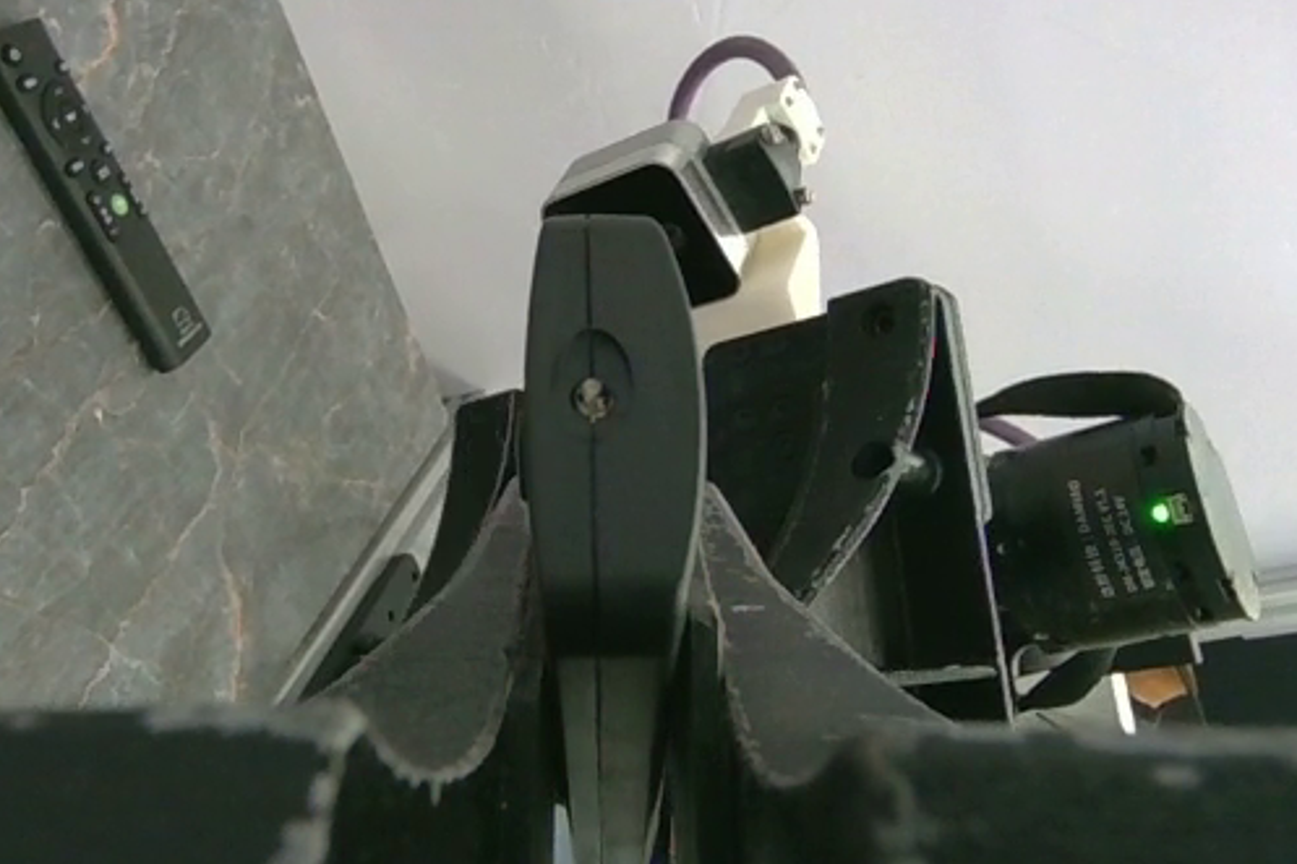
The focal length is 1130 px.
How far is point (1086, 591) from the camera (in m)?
0.274
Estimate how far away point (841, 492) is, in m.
0.205
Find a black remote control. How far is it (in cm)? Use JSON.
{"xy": [14, 56], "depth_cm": 43.7}
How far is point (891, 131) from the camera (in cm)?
73.8
